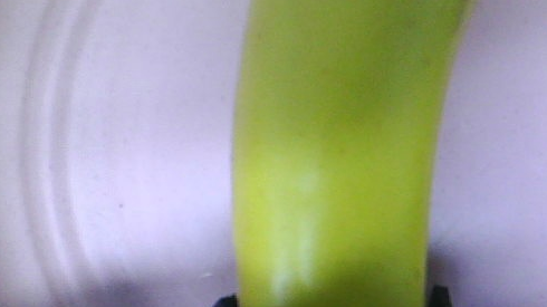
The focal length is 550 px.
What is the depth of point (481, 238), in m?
0.130
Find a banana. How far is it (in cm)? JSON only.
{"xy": [347, 59], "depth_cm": 9.1}
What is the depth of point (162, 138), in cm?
12.4
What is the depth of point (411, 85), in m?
0.095
